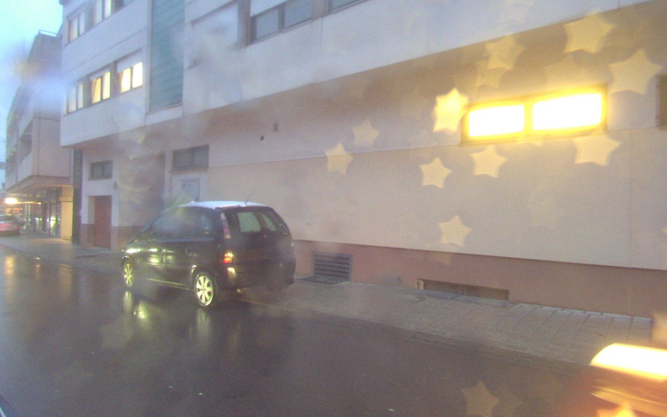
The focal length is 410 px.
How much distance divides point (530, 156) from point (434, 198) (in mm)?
1685

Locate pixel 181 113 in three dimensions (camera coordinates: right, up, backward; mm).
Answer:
(-4237, 2574, -11160)

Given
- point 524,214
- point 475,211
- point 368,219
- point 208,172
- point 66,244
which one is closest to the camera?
point 524,214

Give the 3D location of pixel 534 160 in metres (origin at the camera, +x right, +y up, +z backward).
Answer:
(3.10, 0.72, -6.41)

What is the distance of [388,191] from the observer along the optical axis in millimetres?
8004

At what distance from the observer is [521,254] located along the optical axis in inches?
257

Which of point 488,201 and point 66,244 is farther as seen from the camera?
point 66,244

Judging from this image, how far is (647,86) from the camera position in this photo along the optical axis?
5.59 meters

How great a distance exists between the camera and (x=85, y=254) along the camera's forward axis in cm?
1555

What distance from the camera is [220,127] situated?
37.5 feet

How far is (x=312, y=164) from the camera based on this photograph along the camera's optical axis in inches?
364

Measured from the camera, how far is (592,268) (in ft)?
19.6

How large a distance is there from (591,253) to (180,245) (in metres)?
6.23

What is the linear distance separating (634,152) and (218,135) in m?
9.53

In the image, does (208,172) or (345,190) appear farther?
(208,172)

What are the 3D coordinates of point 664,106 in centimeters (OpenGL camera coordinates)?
(437, 131, -553)

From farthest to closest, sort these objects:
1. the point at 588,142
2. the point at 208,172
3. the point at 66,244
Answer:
the point at 66,244, the point at 208,172, the point at 588,142

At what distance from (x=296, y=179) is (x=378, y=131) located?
2394 millimetres

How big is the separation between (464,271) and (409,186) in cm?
178

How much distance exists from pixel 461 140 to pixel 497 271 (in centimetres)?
223

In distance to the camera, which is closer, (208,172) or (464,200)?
(464,200)

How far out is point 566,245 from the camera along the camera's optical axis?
614cm

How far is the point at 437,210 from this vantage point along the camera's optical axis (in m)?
7.38
